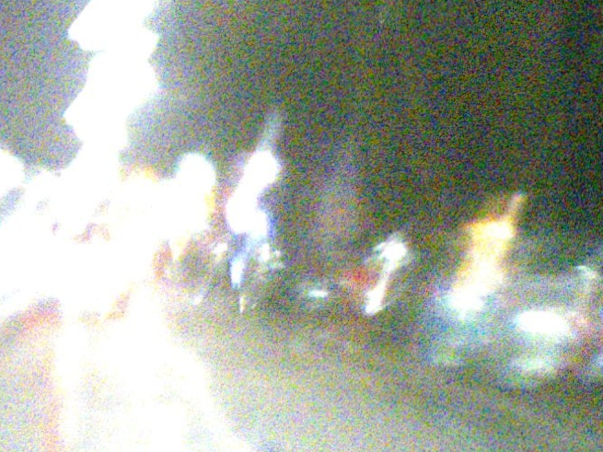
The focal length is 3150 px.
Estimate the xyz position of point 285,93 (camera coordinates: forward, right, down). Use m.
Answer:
(74.47, -0.36, -3.11)

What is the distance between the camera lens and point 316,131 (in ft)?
244

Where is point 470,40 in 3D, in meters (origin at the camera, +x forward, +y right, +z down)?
(61.26, 3.26, -3.55)

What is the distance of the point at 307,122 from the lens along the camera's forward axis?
7441 centimetres

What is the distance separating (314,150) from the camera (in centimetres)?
7442

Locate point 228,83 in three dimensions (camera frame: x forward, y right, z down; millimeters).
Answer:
(74402, -1707, -3337)

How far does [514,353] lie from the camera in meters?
32.6

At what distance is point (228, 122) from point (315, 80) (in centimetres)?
226

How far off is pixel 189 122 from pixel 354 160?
4003mm

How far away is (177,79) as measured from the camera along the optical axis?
74.4m

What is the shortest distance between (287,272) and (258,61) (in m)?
5.08

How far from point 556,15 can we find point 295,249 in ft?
89.1

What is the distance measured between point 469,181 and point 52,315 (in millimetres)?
8853

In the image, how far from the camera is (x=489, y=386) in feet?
104

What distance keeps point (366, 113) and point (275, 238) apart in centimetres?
363

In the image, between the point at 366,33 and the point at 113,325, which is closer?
the point at 113,325

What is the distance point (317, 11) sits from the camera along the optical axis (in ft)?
243

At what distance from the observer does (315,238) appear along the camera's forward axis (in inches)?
2932

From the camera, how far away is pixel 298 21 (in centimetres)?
7427

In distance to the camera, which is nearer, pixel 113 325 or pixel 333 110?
pixel 113 325
